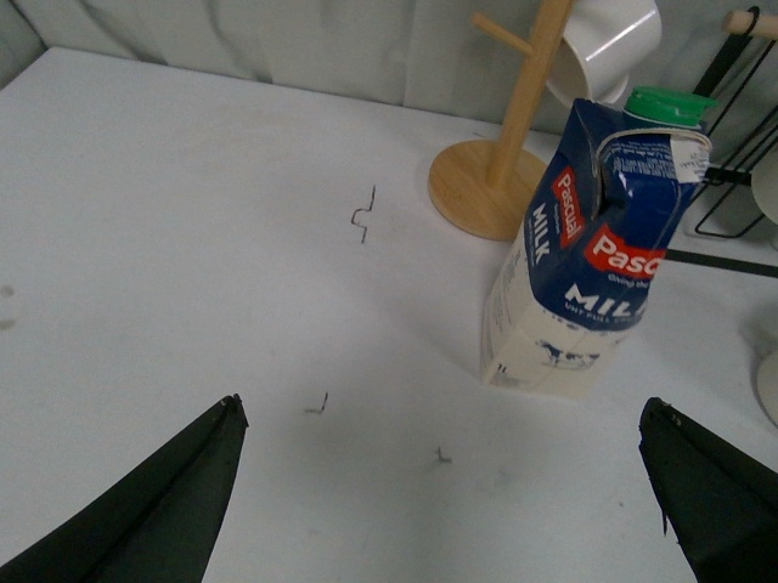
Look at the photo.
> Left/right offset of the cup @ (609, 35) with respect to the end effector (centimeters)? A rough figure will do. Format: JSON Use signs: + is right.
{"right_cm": 14}
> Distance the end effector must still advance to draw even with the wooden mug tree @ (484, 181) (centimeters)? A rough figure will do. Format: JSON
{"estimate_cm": 36}
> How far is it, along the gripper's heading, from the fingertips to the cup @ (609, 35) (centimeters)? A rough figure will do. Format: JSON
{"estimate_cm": 30}
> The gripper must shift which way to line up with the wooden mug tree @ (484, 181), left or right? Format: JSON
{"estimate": "right"}
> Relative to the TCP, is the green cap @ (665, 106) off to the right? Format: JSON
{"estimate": true}
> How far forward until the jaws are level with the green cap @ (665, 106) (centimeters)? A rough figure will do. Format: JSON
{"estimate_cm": 13}
